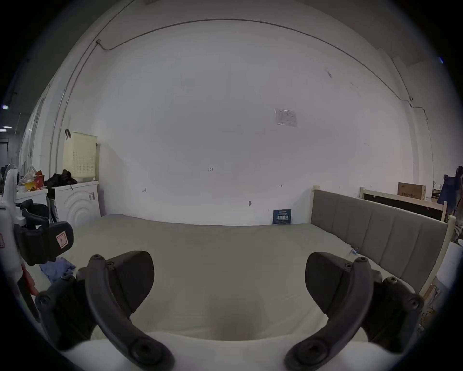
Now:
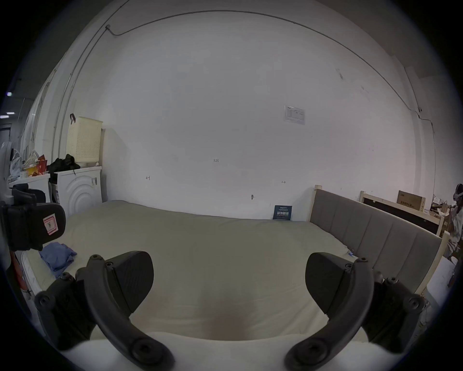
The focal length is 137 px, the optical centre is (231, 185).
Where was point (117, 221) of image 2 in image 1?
[116, 234]
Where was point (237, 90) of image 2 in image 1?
[227, 98]
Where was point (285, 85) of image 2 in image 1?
[274, 88]
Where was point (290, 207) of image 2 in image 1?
[289, 210]
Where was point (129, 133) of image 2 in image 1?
[124, 146]
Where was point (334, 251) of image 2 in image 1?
[336, 251]
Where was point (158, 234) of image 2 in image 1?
[156, 246]
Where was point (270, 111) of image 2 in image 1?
[262, 116]
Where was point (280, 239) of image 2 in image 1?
[280, 243]
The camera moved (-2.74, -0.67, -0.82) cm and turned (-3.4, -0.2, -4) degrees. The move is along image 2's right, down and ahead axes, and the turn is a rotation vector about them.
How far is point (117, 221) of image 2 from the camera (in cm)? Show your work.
Same point in image 1: (116, 234)
Lens distortion: too large to triangulate
Depth ~ 73.3 cm
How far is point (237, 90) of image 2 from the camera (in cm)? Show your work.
Same point in image 1: (227, 98)
Lens distortion: too large to triangulate
Depth ~ 103.4 cm
